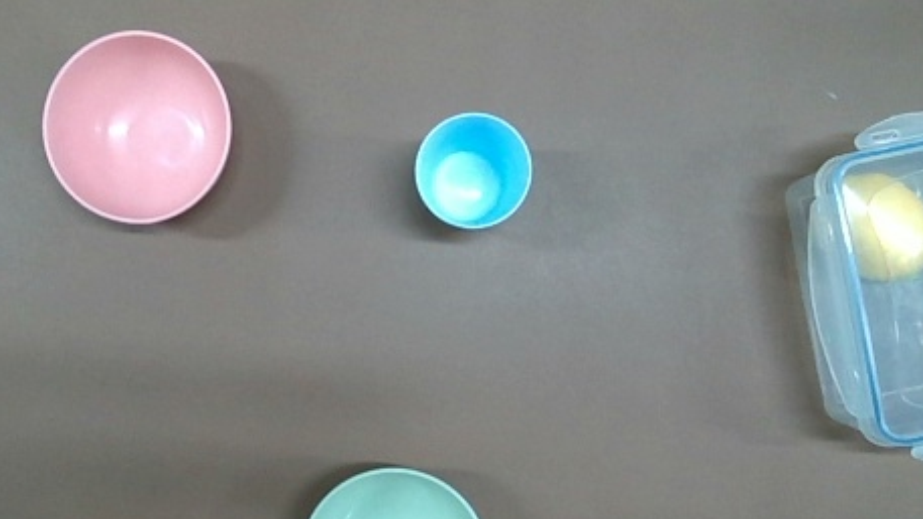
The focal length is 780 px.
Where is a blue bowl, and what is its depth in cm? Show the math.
Pixel: (473, 160)
Endpoints: (415, 171), (530, 171)
Span in the image = 530 − 415 = 115 px
Real span ≈ 8.0 cm
Depth = focal length × real span ÷ span in the image = 780 × 8.0 ÷ 115 = 54.3 cm
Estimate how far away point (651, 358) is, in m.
0.59
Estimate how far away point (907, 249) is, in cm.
53.1
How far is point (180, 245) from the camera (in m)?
0.60
